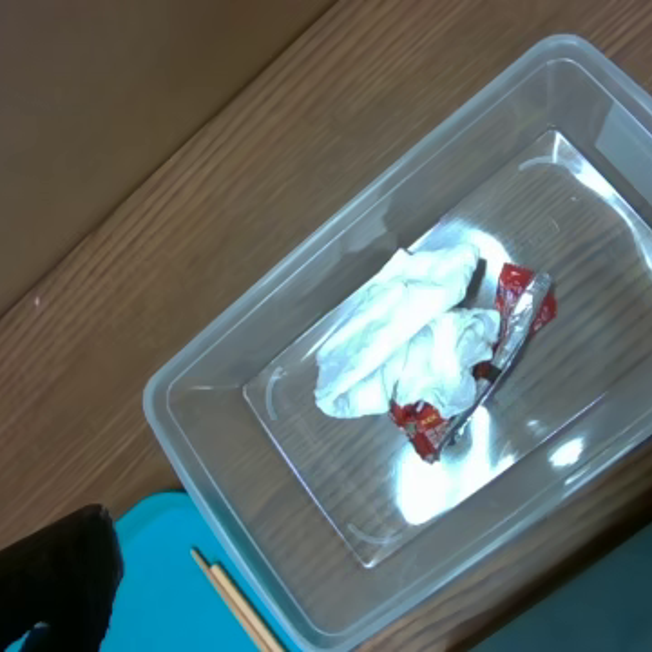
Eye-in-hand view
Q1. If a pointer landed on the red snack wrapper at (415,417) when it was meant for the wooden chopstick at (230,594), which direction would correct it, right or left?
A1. left

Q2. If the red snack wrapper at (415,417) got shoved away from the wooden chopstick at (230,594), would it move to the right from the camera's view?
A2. yes

